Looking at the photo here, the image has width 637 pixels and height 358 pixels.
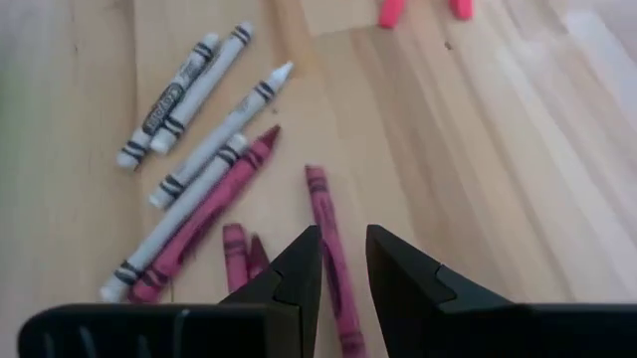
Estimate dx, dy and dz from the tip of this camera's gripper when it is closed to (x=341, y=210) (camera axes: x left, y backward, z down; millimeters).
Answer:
(0, -28, -6)

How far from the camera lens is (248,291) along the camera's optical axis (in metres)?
0.062

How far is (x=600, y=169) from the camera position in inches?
5.68

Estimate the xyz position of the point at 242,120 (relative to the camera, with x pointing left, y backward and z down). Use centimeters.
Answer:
(3.4, -14.9, -2.8)

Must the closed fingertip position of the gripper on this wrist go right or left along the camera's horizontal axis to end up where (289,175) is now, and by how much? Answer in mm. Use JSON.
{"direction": "left", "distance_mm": 23}

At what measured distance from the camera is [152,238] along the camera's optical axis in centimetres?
12.7

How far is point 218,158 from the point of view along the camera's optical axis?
0.140 metres

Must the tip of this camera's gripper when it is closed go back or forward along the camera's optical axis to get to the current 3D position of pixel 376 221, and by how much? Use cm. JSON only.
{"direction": "forward", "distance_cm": 2.6}

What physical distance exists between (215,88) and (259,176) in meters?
0.054

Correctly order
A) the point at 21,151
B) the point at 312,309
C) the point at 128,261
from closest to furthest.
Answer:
the point at 312,309, the point at 128,261, the point at 21,151

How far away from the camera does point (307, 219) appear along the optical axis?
13.6 cm

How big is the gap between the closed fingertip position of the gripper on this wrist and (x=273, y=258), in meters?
0.037

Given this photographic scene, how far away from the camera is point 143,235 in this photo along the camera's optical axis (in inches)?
5.27

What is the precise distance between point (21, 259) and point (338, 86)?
0.156m

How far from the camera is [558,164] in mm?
145

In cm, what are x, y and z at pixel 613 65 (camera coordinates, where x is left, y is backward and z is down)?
(-15.4, -16.6, -6.0)

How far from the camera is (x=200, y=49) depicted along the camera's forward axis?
163mm

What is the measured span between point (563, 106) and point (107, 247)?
218mm

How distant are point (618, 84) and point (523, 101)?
52mm

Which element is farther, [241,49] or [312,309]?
[241,49]

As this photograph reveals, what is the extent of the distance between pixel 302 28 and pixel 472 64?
92mm

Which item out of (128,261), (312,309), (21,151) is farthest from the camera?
(21,151)

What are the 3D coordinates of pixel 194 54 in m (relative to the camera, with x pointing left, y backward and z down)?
(0.061, -0.162, -0.064)

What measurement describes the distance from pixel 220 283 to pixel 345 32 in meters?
0.141

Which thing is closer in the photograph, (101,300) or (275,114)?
(101,300)

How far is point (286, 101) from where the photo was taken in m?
0.158

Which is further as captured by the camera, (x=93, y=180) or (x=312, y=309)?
(x=93, y=180)
